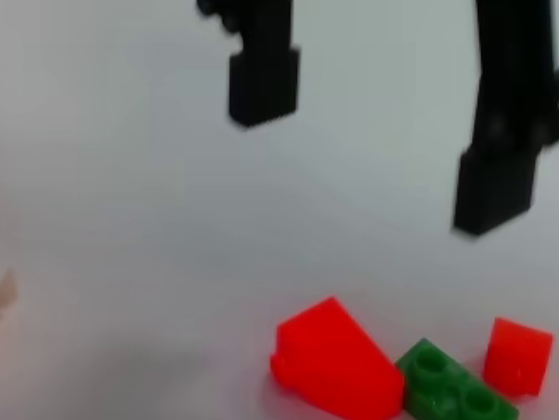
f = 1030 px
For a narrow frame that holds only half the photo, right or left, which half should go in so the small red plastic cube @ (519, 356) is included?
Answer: Right.
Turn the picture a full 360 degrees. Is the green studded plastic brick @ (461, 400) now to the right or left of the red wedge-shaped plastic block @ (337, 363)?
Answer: Right.
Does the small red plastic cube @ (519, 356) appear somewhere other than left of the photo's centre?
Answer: Yes.
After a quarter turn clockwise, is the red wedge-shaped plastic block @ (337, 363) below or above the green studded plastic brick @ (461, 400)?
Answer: Above.
